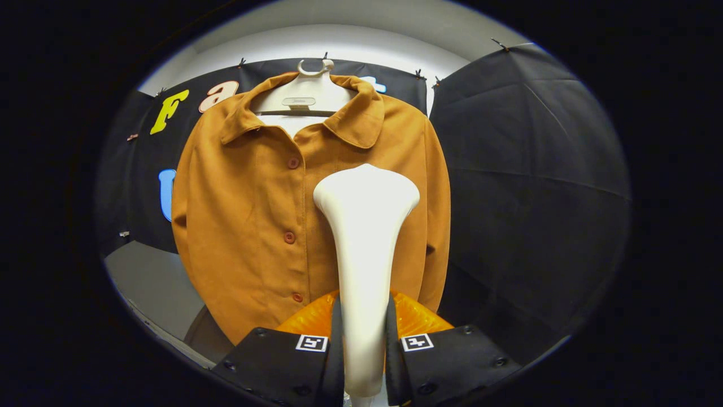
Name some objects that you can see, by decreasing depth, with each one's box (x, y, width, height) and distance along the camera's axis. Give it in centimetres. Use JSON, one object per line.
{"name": "white clothes hanger", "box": [250, 59, 108, 58], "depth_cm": 21.1}
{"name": "brown button-up jacket", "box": [172, 72, 278, 273], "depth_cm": 20.0}

